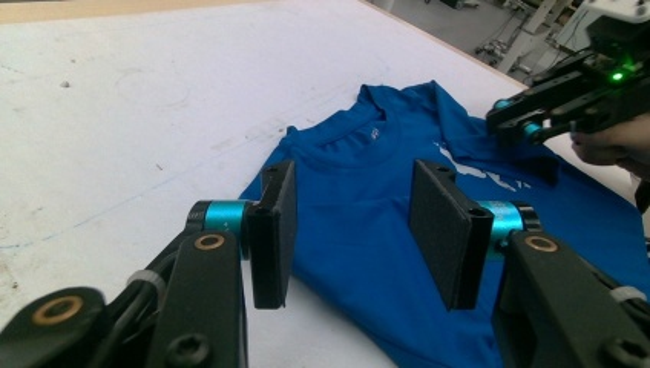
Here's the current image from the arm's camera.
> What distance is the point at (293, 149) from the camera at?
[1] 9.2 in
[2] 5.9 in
1
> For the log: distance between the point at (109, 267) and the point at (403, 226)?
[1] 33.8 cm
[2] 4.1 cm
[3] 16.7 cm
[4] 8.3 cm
3
